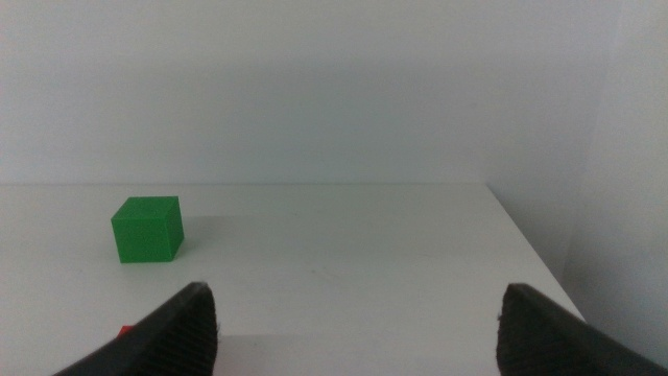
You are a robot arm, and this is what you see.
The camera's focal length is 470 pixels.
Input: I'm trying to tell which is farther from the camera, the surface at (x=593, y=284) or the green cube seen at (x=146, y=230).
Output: surface at (x=593, y=284)
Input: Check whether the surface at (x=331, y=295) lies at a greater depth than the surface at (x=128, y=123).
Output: no
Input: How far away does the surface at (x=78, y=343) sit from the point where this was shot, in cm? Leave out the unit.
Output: 36.9
